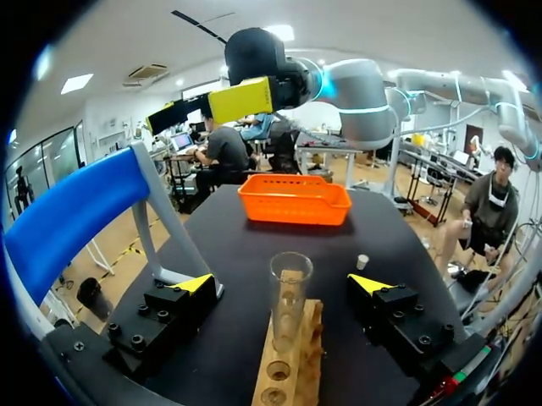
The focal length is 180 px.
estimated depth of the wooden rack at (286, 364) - 12 centimeters.
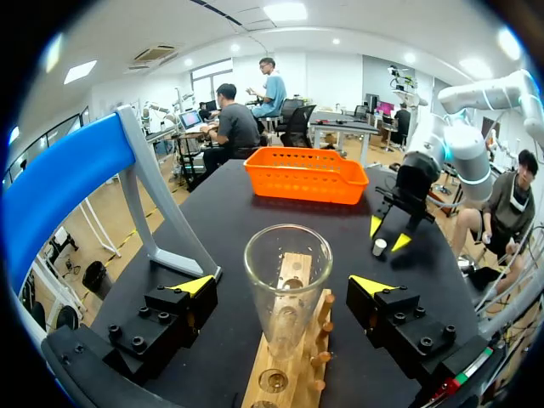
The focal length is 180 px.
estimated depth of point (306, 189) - 41 centimeters.
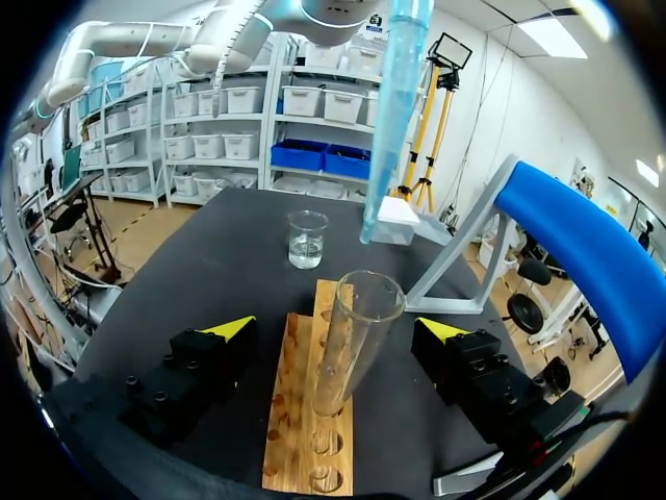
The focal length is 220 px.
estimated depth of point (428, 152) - 202 centimeters.
